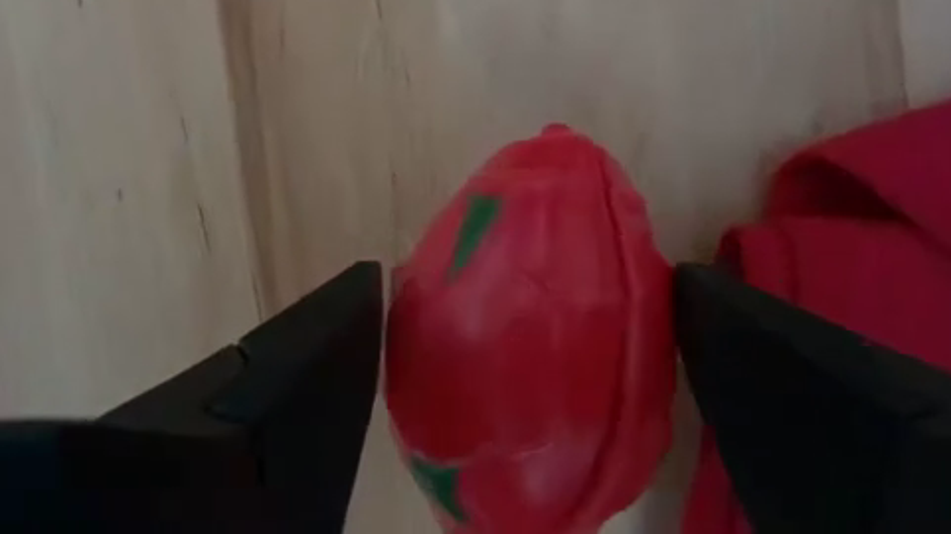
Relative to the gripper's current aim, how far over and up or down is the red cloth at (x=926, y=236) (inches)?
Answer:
3 inches to the right and 0 inches up
